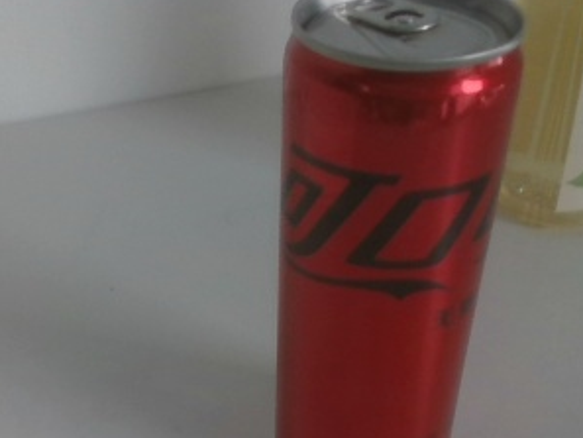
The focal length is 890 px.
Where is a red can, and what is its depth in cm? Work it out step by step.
Location: (389, 238)
Edges: (282, 234), (487, 247)
Size in pixels = sqrt((487 - 282)^2 + (247 - 234)^2) = 205 px
Actual size ≈ 5.1 cm
Distance = focal length * actual size / size in pixels = 890 * 5.1 / 205 = 22.1 cm
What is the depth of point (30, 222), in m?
0.43
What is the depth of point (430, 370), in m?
0.24
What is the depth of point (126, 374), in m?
0.33
